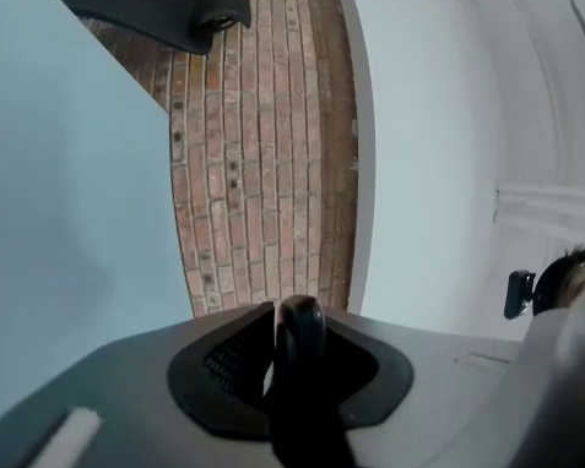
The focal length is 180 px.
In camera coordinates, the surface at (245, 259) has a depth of 674 millimeters.
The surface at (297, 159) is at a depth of 633 millimeters.
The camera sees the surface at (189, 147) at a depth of 510 millimeters.
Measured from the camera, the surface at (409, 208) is 670 millimeters away.
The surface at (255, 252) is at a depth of 679 millimeters.
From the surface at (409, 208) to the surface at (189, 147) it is 833 millimeters.
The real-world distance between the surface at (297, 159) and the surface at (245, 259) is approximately 411 millimeters.
